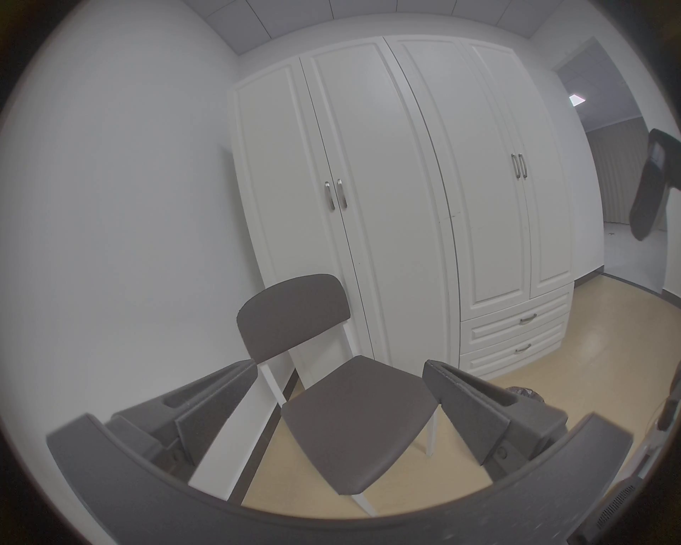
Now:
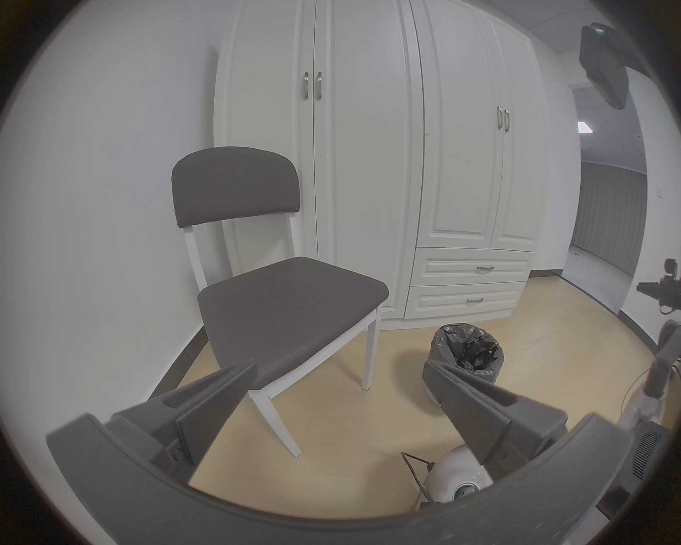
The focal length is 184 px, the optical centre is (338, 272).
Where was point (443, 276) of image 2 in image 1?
[489, 338]
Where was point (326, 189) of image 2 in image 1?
[370, 292]
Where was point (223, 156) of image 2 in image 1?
[277, 295]
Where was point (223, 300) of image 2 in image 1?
[308, 420]
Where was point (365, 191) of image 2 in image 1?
[406, 287]
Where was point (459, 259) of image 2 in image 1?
[502, 319]
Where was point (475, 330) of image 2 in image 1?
[522, 391]
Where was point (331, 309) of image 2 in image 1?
[399, 424]
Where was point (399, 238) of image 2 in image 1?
[444, 318]
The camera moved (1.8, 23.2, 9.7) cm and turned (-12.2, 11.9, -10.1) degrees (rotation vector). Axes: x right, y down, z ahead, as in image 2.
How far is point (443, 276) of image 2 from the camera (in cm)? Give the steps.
In image 1: (489, 338)
Lens distortion: too large to triangulate
Depth ~ 77.4 cm
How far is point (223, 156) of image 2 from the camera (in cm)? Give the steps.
In image 1: (277, 295)
Lens distortion: too large to triangulate
Depth ~ 39.8 cm
